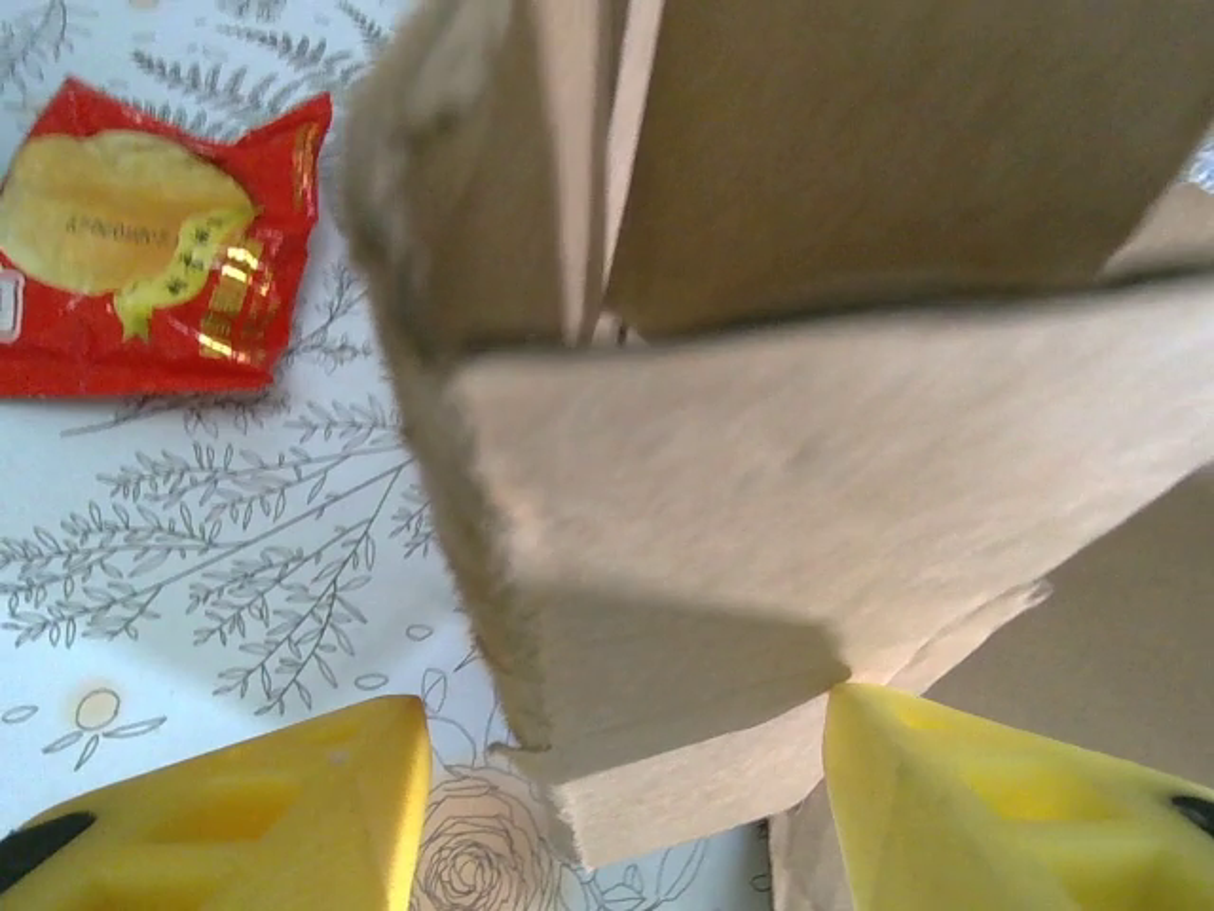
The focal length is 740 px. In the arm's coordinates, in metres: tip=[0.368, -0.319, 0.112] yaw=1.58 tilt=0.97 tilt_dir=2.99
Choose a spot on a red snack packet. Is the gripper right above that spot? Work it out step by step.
Red snack packet: pixel (152, 228)
Where the gripper would land: (538, 787)
Gap right in the image ≈ -0.108 m
Gap up in the image ≈ 0.127 m
Image right, in the arm's axes = (cos(yaw), sin(yaw)) = (cos(1.58), sin(1.58)) = (-0.009, 1.000)
Image up, in the arm's axes = (-sin(yaw), cos(yaw)) = (-1.000, -0.009)
Move = gap right × image right + gap up × image up = -0.108 × (-0.009, 1.000) + 0.127 × (-1.000, -0.009) = (-0.126, -0.109) m
Goal = tip + move = (0.368, -0.319) + (-0.126, -0.109) = (0.242, -0.428) m
Distance to move = √((-0.126)² + (-0.109)²) = 0.167 m
Lined up (within 0.02 m)? 0.167 ≥ 0.02, so no
